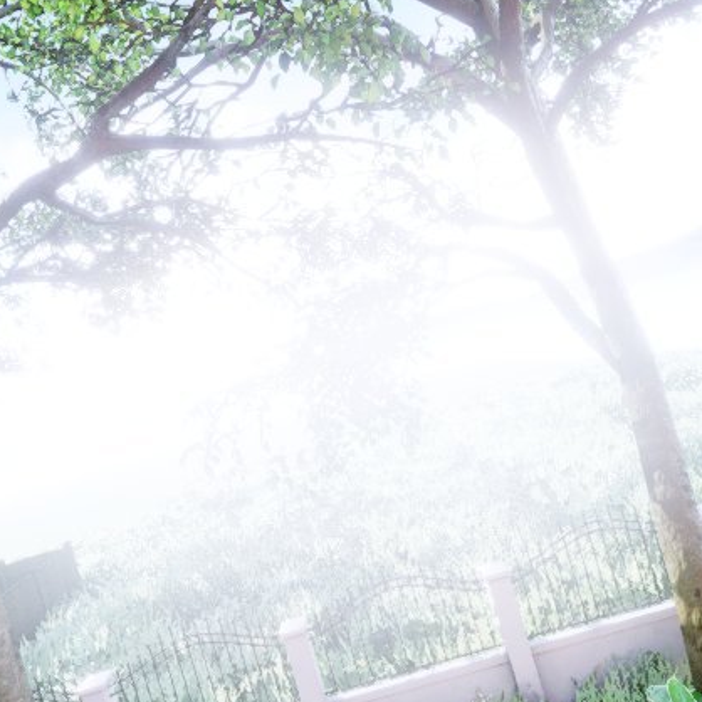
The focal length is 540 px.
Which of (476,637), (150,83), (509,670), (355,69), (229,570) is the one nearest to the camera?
(150,83)

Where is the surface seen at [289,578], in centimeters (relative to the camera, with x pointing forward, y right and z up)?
(1500, -178, -648)

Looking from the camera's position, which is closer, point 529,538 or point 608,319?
point 608,319

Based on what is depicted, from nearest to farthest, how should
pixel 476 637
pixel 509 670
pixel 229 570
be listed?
pixel 509 670
pixel 476 637
pixel 229 570

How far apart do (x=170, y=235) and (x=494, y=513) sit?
1315cm

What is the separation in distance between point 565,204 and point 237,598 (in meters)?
13.6

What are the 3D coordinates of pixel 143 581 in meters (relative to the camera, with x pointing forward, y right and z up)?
(18.13, -7.29, -8.10)

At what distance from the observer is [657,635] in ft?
28.5

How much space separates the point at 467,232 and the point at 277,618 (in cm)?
1155

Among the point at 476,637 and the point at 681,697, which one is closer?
the point at 681,697

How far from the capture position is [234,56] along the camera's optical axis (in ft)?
18.5

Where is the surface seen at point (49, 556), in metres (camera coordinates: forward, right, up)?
(20.27, -11.97, -8.16)

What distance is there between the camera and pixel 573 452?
833 inches

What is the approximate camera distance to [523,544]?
14.7m

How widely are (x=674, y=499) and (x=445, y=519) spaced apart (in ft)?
35.6

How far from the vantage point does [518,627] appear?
8.42 m

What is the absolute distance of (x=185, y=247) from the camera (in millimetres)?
9340

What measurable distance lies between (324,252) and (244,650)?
9.99 meters

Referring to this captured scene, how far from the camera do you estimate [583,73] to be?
5.96 metres

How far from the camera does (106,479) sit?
62705 millimetres

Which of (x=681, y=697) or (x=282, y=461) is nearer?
(x=282, y=461)

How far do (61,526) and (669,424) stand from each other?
42517mm

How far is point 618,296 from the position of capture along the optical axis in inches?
300
